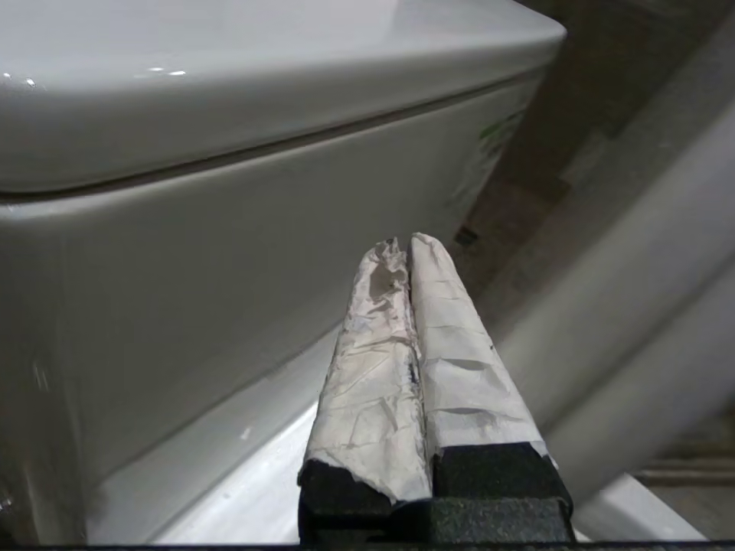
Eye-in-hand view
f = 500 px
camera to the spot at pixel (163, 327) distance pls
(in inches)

It's 7.3 inches away.

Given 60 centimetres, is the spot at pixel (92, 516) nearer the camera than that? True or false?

True

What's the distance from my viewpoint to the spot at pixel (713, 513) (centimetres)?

Somewhere near 102.5 centimetres.

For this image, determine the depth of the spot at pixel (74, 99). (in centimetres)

Maybe 11.3 centimetres.

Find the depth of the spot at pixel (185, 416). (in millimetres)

243 millimetres or so.

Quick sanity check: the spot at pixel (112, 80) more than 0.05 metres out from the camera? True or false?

True

